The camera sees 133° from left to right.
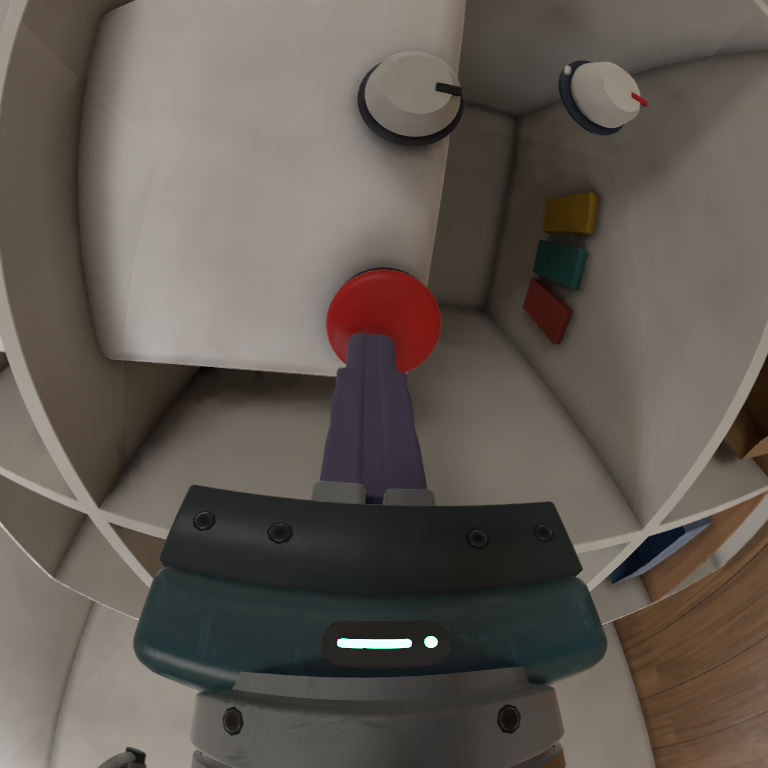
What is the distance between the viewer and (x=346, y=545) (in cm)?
5.4

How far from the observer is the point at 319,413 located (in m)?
0.371

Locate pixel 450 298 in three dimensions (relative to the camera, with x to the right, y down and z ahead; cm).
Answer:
(16.2, -20.9, 78.0)

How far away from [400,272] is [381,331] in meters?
0.034

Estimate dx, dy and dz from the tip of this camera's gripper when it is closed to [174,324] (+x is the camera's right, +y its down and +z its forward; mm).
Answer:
(-146, -26, 39)

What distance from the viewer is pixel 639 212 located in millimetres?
269

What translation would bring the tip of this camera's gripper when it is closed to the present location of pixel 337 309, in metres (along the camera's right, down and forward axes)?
(-0.018, -0.023, 0.008)

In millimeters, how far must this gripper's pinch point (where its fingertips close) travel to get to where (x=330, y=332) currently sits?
30

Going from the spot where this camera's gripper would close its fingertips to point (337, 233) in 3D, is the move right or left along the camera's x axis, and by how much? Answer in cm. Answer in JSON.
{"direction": "left", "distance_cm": 2.1}

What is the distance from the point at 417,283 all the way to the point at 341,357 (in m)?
0.061

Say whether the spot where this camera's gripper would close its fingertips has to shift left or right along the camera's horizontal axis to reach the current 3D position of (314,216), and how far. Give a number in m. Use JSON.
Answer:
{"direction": "left", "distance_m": 0.034}

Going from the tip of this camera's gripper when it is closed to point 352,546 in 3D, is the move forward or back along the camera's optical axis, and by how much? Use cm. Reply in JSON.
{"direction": "back", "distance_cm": 11.3}

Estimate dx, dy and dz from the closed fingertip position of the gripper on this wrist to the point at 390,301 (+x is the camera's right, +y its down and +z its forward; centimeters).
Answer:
(1.0, -2.6, 0.4)

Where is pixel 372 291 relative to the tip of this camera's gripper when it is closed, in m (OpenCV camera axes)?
(0.001, -0.031, 0.002)

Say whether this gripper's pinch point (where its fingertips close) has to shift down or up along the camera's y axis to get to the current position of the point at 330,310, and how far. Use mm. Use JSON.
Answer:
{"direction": "up", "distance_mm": 23}

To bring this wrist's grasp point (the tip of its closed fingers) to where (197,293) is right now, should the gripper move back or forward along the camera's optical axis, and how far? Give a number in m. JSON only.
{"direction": "forward", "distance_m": 0.028}

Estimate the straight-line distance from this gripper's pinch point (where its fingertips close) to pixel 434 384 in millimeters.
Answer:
300

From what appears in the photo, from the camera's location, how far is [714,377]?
0.187m

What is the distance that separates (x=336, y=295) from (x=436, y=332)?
0.195 ft

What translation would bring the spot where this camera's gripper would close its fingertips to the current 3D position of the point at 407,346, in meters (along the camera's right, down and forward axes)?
(0.020, -0.003, 0.018)
